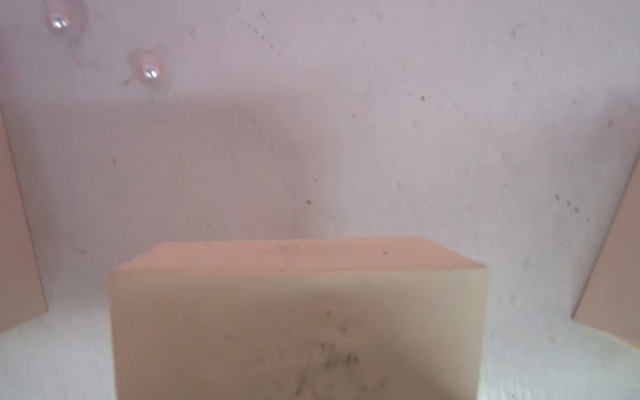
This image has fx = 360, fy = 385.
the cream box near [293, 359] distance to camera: 7.4 cm
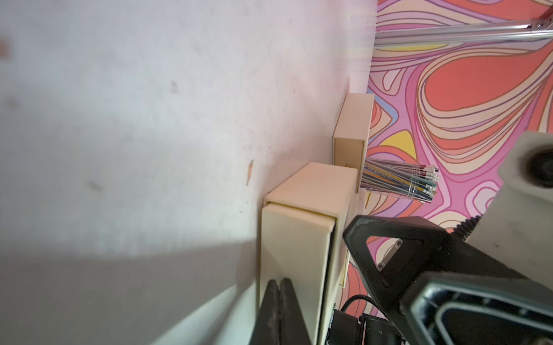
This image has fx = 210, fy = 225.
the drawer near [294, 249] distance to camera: 9.2 cm
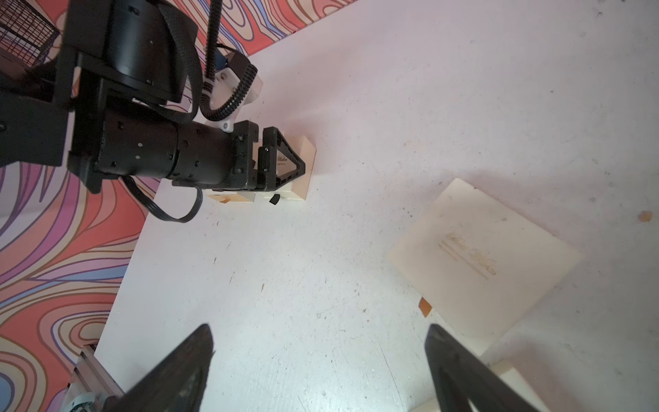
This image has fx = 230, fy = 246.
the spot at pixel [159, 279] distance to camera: 46.4 cm
